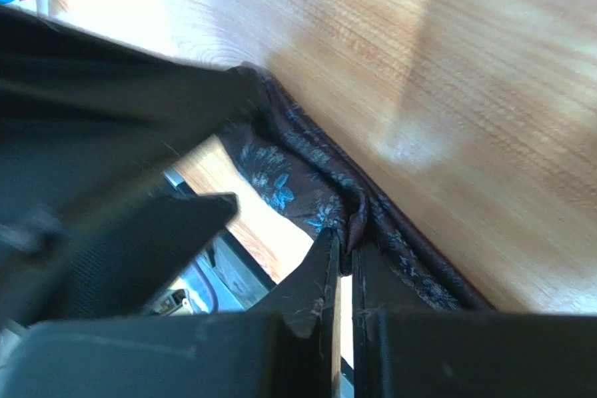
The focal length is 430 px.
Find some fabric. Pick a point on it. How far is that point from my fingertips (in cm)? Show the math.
Where the fingertips would meet: pixel (349, 240), depth ≈ 14.9 cm
Fabric: pixel (301, 173), depth ≈ 14.0 cm
Forward = object depth - fingertip depth = 14.0 - 14.9 = -0.9 cm
Right of the fingertips ≈ -1.6 cm
Down from the fingertips ≈ -2.3 cm
Straight-line distance = √(forward² + right² + down²) = √((-0.9)² + (-1.6)² + (-2.3)²) = 2.9 cm
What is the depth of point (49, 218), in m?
0.094
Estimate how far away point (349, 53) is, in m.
0.112
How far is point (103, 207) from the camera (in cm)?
10.3
